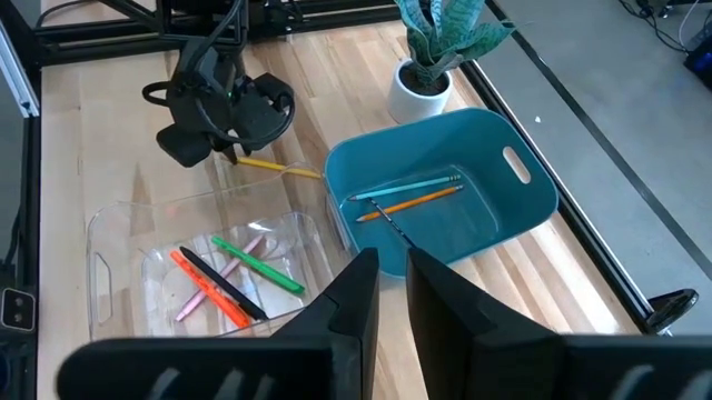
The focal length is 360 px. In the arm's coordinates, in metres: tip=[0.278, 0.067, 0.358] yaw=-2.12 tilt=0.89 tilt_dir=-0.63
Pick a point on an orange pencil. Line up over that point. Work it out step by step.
Orange pencil: at (236, 315)
Spot straight below the gripper: (344, 372)
Gap right in the picture ≈ -0.135 m
Gap up in the picture ≈ 0.063 m
Picture right, in the arm's axes = (cos(yaw), sin(yaw)) = (cos(-2.12), sin(-2.12)) = (-0.522, -0.853)
Picture up, in the arm's axes = (-sin(yaw), cos(yaw)) = (0.853, -0.522)
Move = gap right × picture right + gap up × picture up = -0.135 × (-0.522, -0.853) + 0.063 × (0.853, -0.522) = (0.124, 0.082) m
Goal = tip + move = (0.278, 0.067) + (0.124, 0.082) = (0.402, 0.149) m
Length of the move = √(0.124² + 0.082²) = 0.149 m
Lined up before the move (within 0.02 m)? 0.149 ≥ 0.02, so no
